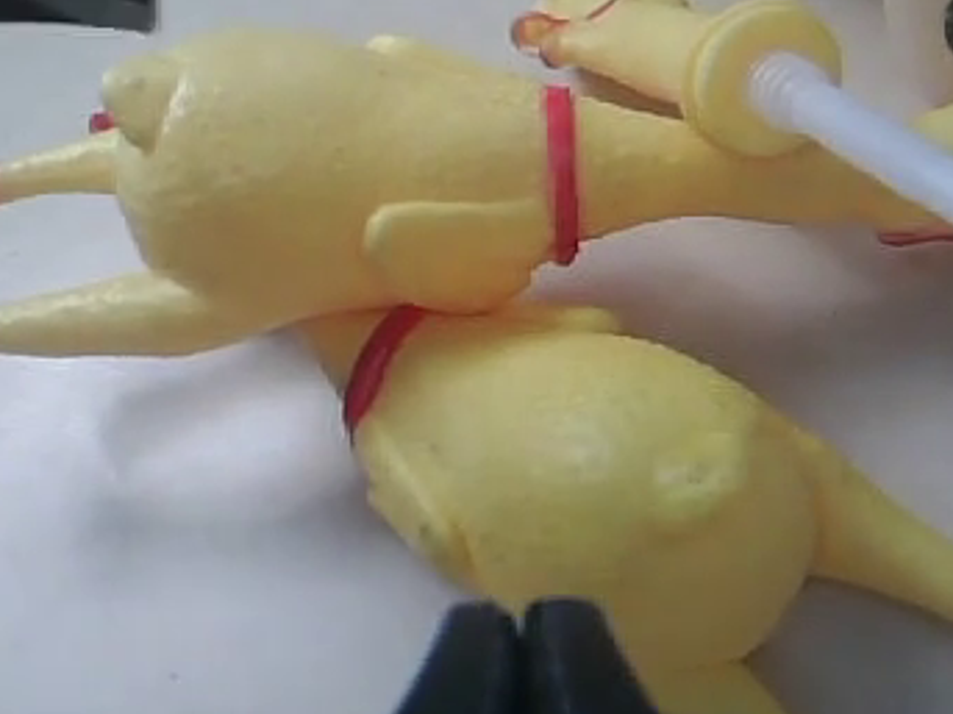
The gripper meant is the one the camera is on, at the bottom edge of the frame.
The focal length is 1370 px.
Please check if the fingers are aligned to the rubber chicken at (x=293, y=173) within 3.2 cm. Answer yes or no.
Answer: No.
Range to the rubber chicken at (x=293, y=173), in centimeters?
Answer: Approximately 33.7 cm.
